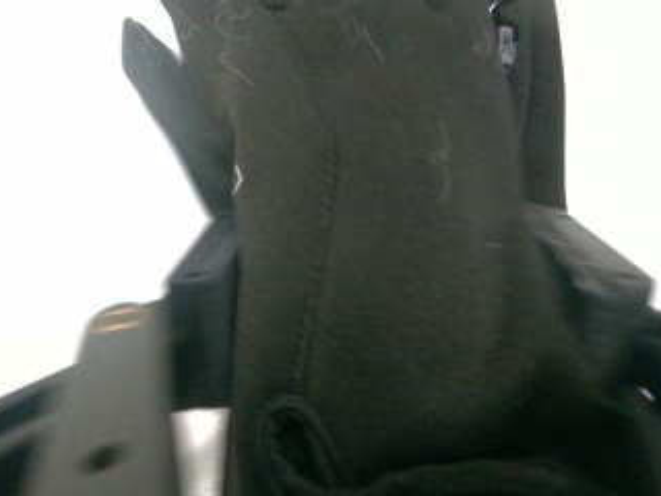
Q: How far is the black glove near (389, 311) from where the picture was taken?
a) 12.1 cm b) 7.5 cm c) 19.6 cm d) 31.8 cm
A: b) 7.5 cm
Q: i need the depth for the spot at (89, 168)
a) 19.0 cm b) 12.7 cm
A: b) 12.7 cm
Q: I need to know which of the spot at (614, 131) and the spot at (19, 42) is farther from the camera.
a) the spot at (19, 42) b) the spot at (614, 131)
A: a) the spot at (19, 42)
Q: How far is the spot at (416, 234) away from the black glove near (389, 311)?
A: 1.4 cm
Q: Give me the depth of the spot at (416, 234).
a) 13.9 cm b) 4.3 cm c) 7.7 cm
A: c) 7.7 cm
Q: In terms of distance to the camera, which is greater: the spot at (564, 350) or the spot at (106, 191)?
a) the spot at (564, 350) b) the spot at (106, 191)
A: b) the spot at (106, 191)
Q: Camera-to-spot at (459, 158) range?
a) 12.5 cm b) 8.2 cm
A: b) 8.2 cm
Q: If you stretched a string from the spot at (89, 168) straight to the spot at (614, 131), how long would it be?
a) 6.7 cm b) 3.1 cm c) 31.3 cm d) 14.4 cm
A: d) 14.4 cm
